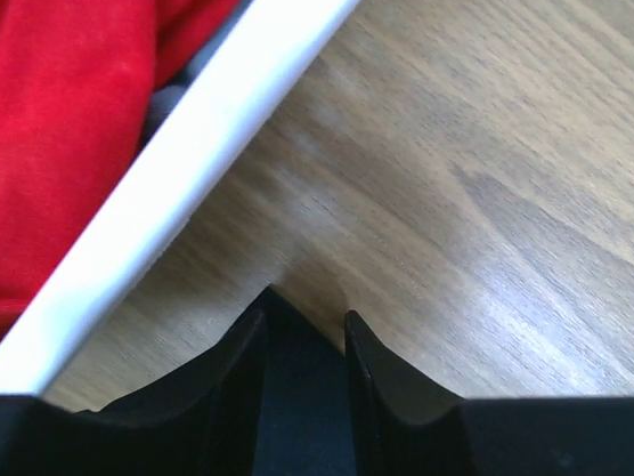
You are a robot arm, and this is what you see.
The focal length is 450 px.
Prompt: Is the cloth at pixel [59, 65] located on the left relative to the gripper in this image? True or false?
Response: true

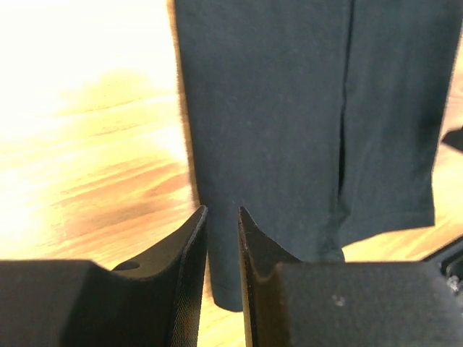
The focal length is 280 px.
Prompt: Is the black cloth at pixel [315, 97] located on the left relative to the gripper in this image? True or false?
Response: false

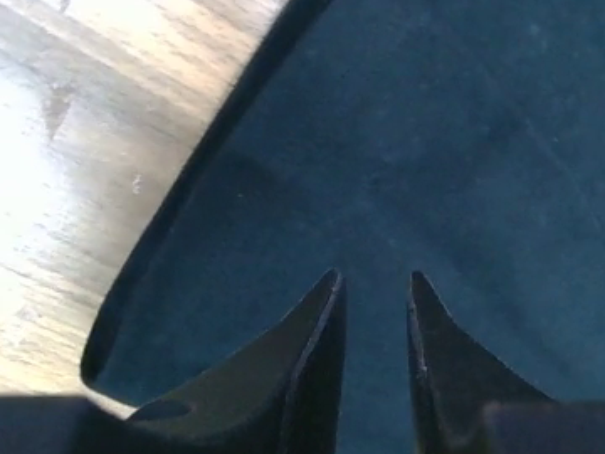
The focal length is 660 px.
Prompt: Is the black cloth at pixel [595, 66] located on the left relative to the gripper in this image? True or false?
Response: false

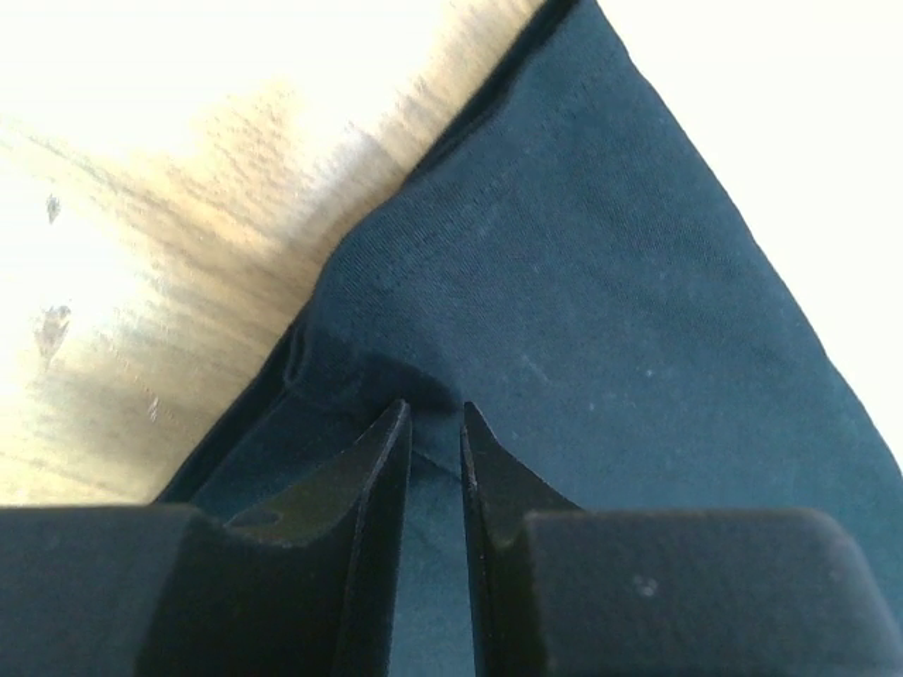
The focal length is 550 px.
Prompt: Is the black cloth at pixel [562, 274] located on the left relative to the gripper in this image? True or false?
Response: false

